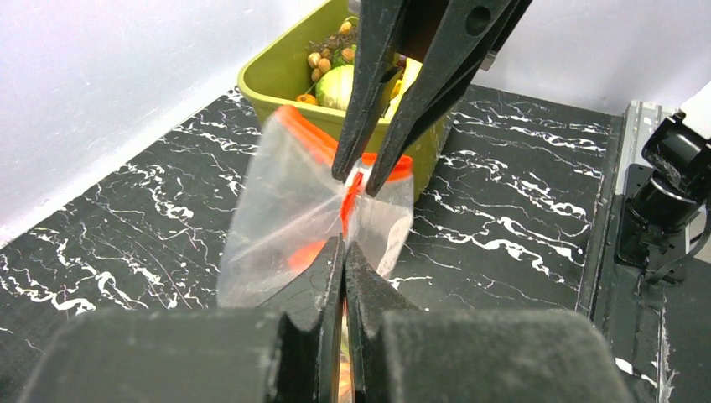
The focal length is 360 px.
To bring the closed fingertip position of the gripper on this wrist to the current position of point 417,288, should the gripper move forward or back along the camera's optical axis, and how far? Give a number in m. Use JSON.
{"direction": "forward", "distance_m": 0.282}

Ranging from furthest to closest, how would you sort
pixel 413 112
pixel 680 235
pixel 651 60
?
pixel 651 60 > pixel 680 235 > pixel 413 112

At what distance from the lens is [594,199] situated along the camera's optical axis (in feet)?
1.678

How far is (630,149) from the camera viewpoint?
0.578m

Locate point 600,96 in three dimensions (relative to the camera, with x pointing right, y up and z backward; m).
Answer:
(0.476, 0.206, -0.678)

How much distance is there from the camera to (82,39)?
0.530m

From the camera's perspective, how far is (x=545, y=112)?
2.165 feet

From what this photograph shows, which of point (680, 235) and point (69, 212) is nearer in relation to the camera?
point (680, 235)

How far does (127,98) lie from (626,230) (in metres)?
0.786

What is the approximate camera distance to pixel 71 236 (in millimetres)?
513

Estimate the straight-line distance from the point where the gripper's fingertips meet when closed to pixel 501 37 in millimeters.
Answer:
123

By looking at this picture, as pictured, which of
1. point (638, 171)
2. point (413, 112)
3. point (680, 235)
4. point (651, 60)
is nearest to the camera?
point (413, 112)

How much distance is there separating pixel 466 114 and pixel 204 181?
1.552 feet

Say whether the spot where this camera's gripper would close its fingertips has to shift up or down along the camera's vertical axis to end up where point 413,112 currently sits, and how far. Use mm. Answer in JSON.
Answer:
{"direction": "up", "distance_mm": 55}

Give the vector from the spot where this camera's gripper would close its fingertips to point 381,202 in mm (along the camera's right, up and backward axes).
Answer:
(17, 20, -15)

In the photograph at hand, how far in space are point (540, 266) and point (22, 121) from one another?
0.722 m

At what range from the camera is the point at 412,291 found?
428 millimetres

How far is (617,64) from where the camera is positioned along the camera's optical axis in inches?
24.88

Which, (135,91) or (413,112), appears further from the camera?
(135,91)

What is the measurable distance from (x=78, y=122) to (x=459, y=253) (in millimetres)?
606

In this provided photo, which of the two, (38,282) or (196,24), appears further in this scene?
(196,24)

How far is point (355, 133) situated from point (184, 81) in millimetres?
665

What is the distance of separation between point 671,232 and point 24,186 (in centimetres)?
89.2

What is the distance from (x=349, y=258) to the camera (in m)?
0.122

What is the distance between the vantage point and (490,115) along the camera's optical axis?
0.660 meters

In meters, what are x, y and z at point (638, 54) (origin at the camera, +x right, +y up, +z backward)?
(0.492, 0.254, -0.608)

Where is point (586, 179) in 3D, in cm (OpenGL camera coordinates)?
(35.6, 3.8, -53.8)
